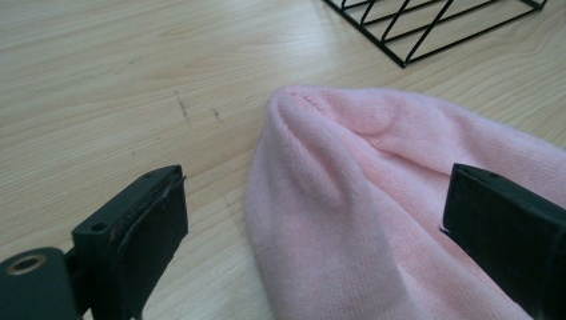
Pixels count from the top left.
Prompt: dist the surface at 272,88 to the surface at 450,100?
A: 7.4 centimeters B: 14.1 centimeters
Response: B

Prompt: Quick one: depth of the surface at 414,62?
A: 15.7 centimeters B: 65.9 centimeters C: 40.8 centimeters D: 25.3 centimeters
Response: D

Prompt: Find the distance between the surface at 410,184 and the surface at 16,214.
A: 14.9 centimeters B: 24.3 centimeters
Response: B

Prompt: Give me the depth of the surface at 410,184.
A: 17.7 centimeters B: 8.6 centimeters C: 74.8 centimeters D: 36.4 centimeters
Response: A

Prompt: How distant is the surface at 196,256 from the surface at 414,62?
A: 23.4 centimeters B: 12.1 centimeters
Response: A

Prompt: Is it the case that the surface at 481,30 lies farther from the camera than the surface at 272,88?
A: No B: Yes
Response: B

